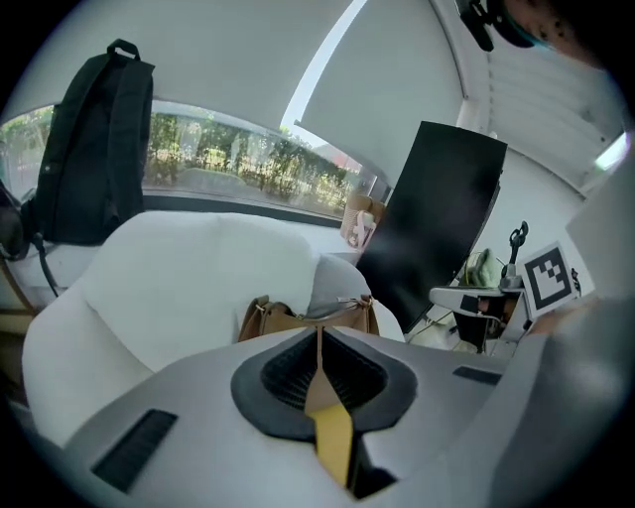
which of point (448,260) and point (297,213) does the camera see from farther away Point (297,213).
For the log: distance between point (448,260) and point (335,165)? Roughly 27.5 in.
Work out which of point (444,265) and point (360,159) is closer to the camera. Point (444,265).
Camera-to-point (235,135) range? Roughly 17.1 in.
